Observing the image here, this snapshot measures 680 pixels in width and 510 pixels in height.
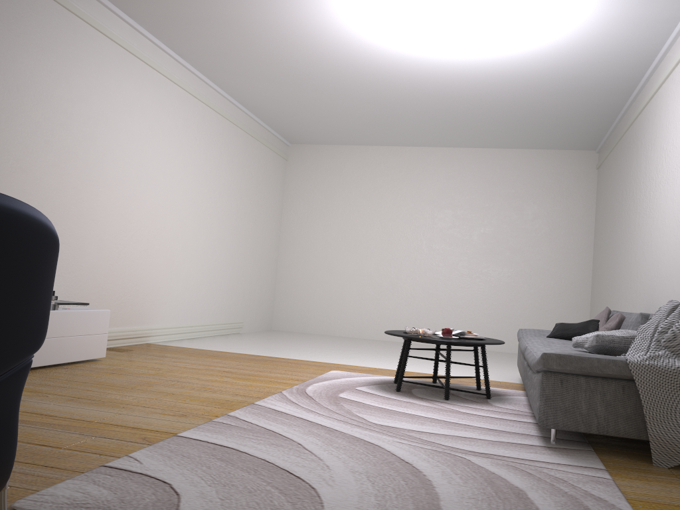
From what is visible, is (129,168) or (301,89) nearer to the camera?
(129,168)

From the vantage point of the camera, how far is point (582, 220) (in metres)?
9.04

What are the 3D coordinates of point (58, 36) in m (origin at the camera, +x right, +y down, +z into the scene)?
(-2.53, -1.81, 4.87)

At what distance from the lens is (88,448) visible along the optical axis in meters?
2.43

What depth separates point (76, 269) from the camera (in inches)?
207

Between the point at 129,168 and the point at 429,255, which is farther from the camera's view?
the point at 429,255

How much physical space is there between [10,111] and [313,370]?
3.18 m

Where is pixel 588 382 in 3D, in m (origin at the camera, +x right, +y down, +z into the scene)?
(1.16, 0.66, 3.05)

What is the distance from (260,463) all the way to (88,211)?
12.6ft

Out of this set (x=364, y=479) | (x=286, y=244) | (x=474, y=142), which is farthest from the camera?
(x=286, y=244)

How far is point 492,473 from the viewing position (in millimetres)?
2500

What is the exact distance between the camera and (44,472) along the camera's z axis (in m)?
2.11

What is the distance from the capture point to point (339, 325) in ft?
32.0

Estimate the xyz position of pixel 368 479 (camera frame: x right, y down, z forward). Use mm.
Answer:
(21, 868, 2279)

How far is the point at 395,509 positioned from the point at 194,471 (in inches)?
30.6

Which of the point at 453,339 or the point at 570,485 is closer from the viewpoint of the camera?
the point at 570,485

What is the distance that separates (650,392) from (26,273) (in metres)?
2.96

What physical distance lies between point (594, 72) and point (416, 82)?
6.30 ft

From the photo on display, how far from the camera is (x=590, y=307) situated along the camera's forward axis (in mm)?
8884

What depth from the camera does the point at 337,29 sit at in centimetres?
559

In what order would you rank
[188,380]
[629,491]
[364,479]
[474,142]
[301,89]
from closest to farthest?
[364,479]
[629,491]
[188,380]
[301,89]
[474,142]

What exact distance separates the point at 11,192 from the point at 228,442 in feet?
10.2

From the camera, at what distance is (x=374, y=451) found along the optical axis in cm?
270
